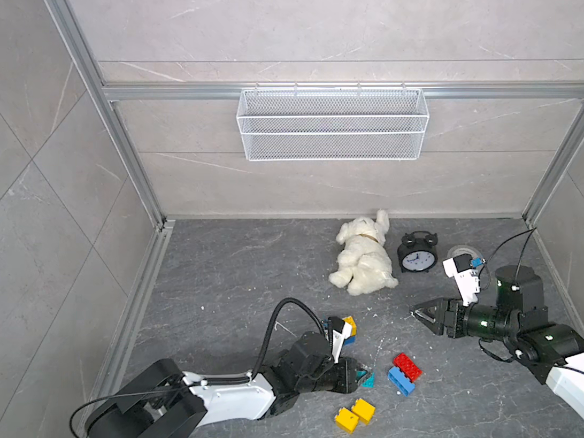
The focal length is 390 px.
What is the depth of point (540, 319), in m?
0.601
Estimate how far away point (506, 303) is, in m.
0.615
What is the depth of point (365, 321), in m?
0.999
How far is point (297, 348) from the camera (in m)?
0.676
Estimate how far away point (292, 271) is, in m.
1.104
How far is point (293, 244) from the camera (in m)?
1.165
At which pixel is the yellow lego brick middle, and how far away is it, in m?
(365, 412), 0.831 m
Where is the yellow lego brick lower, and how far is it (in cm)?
(348, 420), 81.8 cm
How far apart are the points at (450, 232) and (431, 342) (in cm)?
38.4
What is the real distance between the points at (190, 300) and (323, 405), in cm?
45.1
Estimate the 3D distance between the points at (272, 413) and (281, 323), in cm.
35.5
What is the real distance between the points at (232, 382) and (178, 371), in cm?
9.7
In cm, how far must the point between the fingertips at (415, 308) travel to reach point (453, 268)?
11.2
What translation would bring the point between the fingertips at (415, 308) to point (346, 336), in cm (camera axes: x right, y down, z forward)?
-13.2, 6.4, 4.4
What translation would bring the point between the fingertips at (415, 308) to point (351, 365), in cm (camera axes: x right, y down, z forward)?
-12.5, 10.7, -0.8
